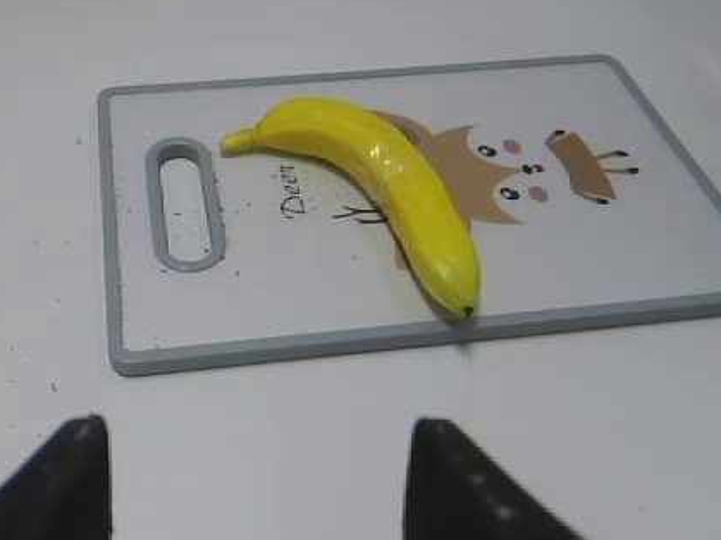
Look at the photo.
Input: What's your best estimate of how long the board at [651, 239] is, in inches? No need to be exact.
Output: 14 in
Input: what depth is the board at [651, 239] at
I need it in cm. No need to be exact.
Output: 48 cm
